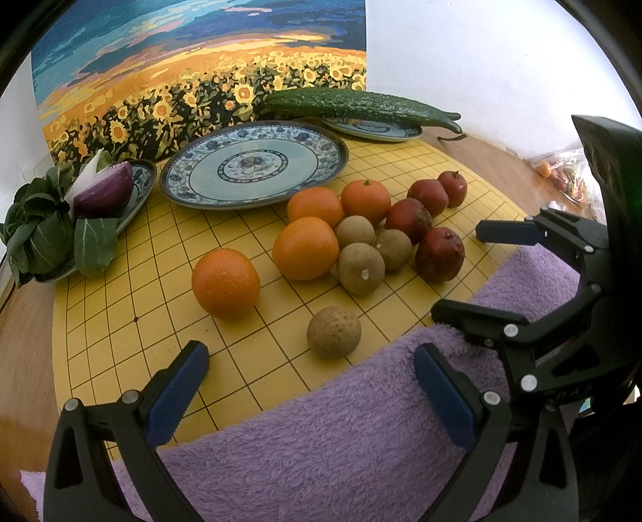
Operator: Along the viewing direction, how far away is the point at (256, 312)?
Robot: It's 12.8 centimeters away.
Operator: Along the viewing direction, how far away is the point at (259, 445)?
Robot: It's 8.3 centimeters away.
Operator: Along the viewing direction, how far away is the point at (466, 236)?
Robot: It's 16.9 centimeters away.
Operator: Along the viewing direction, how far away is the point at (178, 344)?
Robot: It's 11.4 centimeters away.
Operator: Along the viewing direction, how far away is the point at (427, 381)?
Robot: It's 8.7 centimeters away.
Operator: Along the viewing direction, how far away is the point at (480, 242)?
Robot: It's 16.6 centimeters away.
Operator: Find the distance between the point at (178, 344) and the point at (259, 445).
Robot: It comes to 6.8 centimeters.
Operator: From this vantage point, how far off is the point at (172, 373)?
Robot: It's about 7.6 centimeters away.
